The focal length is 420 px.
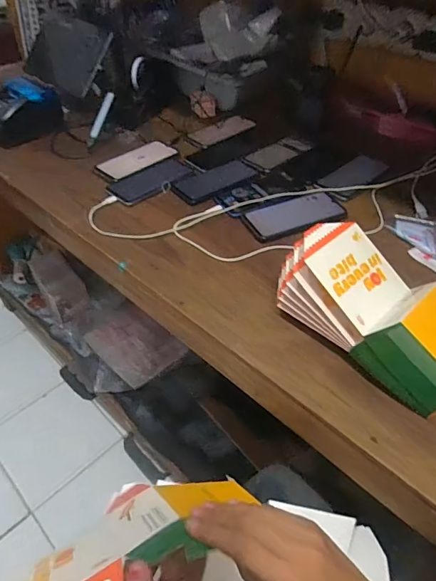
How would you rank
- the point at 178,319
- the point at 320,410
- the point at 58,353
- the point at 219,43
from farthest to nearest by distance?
the point at 58,353, the point at 219,43, the point at 178,319, the point at 320,410

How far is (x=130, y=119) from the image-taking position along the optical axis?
3.091 ft

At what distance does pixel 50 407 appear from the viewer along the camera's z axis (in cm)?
140.8

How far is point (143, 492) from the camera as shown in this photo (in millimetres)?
393

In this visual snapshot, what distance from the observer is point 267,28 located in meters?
0.934

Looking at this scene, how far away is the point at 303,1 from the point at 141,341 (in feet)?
2.960

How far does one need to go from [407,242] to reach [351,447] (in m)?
0.363

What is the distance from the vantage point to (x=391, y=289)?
0.502 m

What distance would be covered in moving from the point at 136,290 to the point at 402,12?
73.6 cm

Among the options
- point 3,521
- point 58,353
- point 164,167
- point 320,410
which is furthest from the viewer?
point 58,353

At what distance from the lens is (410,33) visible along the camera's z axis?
80.3 cm

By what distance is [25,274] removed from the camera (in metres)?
1.489

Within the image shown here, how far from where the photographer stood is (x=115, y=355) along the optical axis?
1.203m

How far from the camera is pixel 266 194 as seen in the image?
75.1 cm

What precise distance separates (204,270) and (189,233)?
99 mm

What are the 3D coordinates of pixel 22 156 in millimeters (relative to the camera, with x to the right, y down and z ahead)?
(-396, -270, 841)

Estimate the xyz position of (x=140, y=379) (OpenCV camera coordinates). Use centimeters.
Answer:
(-21.7, 24.9, 116.6)

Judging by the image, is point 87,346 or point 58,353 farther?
point 58,353

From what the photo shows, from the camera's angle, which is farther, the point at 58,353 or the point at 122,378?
the point at 58,353

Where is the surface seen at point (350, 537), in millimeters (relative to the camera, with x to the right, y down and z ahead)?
(160, 298, 502)

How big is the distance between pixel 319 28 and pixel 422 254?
1.911 ft

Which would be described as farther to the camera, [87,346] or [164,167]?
[87,346]

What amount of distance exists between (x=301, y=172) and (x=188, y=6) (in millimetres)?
562
